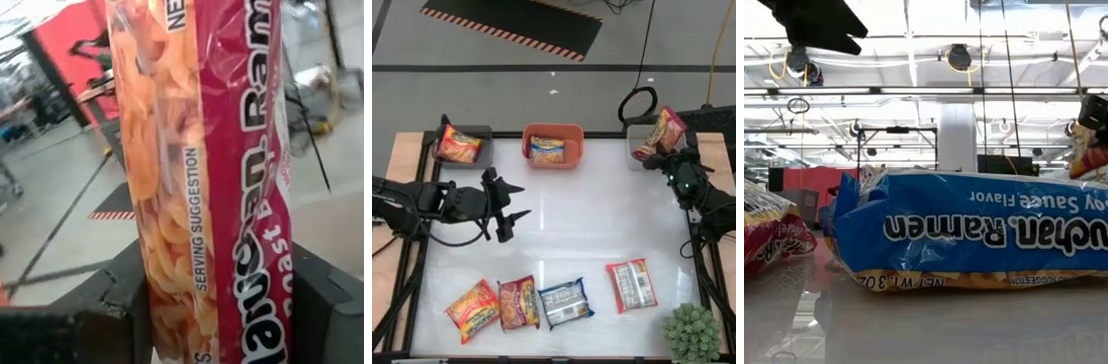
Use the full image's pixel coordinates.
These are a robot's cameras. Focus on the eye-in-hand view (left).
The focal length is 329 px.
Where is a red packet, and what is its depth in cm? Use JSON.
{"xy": [214, 173], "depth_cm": 6.2}
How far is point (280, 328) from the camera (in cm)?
6.9
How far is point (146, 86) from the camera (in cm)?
6.3
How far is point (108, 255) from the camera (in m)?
2.000
